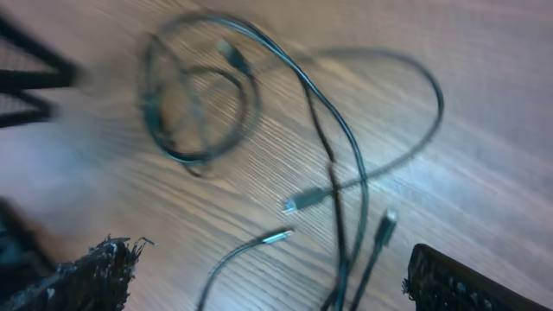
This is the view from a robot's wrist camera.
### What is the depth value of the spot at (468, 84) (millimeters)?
It's 240 millimeters away.

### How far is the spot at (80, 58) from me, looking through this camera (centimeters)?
The camera is 39.5 centimeters from the spot at (80, 58).

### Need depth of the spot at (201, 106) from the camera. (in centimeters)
About 31.8 centimeters from the camera.

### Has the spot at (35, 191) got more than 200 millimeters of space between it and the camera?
yes

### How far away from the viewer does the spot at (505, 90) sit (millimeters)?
Close to 231 millimeters.

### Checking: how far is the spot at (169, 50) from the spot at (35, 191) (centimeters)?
Close to 26.8 centimeters.

